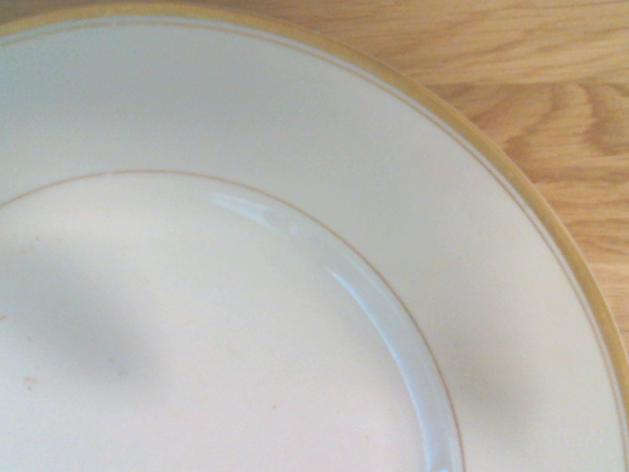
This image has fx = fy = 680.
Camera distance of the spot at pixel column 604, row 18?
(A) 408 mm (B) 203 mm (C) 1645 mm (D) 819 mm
B
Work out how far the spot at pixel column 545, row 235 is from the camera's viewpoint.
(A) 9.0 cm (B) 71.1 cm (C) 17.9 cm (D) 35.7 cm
C
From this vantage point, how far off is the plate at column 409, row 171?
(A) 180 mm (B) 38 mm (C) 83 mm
A
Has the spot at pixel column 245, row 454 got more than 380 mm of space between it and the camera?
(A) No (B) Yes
A
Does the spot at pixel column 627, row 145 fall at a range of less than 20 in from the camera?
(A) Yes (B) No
A
